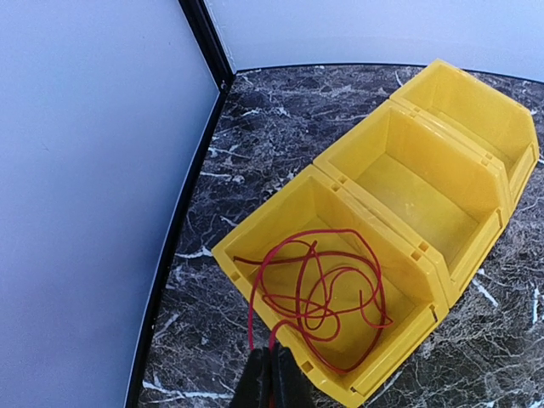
### Depth-wise, how much farther is the spot at pixel (x=401, y=69) than the spot at pixel (x=47, y=286)?
19.8 centimeters

### how far away is the spot at pixel (x=207, y=45) from the camera in this shot
46.6 centimeters

### Tell me the distance from the camera to the spot at pixel (x=473, y=211).
25.9 centimeters

